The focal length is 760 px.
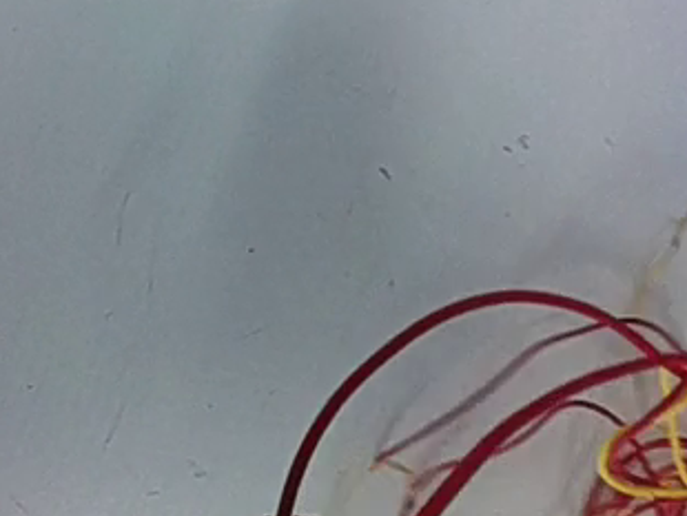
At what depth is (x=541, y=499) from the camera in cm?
21.4

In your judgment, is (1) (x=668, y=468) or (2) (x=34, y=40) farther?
(2) (x=34, y=40)

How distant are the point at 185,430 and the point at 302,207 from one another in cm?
7.8

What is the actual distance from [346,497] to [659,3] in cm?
19.1

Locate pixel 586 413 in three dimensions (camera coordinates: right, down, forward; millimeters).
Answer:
(73, 47, 217)

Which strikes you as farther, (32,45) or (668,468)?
(32,45)

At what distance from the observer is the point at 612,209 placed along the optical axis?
22.6 cm

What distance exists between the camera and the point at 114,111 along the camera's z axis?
0.796 feet

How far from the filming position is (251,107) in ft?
0.785

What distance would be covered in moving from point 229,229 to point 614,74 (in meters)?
0.135

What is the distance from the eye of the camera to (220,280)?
231 millimetres

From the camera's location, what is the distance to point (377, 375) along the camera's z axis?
0.223m

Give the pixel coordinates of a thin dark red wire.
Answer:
(488,297)

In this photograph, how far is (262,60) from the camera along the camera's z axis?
242 millimetres

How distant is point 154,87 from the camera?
0.243 metres

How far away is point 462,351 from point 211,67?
12.2 centimetres

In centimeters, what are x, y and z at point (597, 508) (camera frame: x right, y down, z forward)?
(7.7, 7.6, 21.2)
